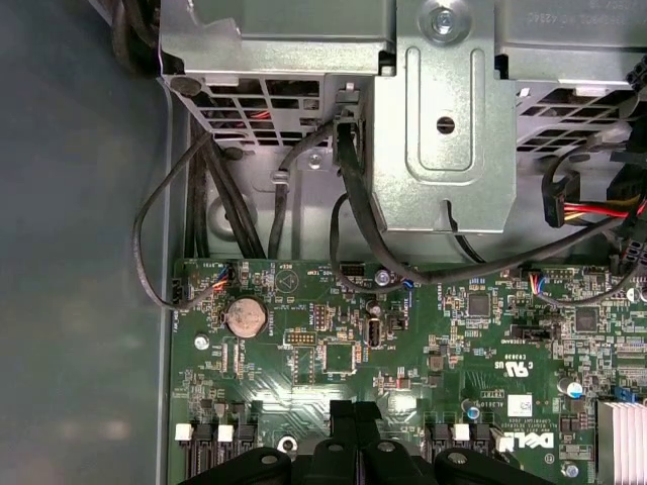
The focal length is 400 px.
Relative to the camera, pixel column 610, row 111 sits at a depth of 16.2 cm.
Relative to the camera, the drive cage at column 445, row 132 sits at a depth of 13.4 cm.
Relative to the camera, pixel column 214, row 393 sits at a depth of 20.9 cm.
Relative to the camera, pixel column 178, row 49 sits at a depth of 13.5 cm.
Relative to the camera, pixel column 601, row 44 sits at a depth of 13.6 cm.
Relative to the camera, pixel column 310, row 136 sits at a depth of 19.6 cm.
